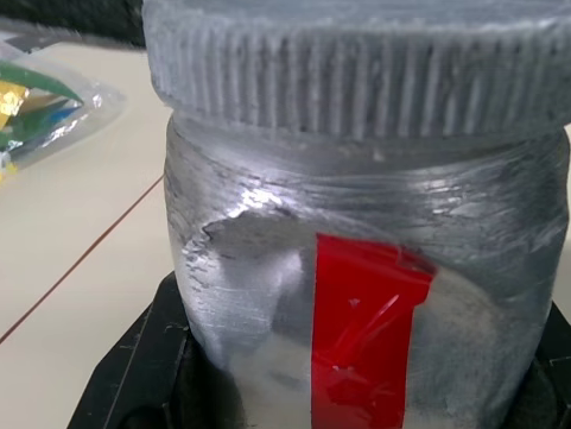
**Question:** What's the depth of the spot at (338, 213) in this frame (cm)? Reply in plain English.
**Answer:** The image puts the spot at (338, 213) at a depth of 5.3 cm.

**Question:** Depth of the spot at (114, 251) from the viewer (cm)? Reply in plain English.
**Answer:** From the lens, the spot at (114, 251) is about 29.7 cm away.

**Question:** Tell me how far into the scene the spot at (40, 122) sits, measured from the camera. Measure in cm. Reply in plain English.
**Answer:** In camera coordinates, the spot at (40, 122) has a depth of 37.6 cm.

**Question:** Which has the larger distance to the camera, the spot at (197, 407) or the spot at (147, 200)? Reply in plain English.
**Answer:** In this photo, of the spot at (197, 407) and the spot at (147, 200), the more distant one is the spot at (147, 200).

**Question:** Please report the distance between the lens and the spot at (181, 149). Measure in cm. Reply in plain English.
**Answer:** From the viewpoint of this photo, the spot at (181, 149) is 5.9 cm away.

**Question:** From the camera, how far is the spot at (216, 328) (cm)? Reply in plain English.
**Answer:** Relative to the camera, the spot at (216, 328) sits at a depth of 6.0 cm.

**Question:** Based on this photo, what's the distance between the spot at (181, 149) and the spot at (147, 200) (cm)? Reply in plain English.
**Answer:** The straight-line distance between the spot at (181, 149) and the spot at (147, 200) is 30.4 cm.

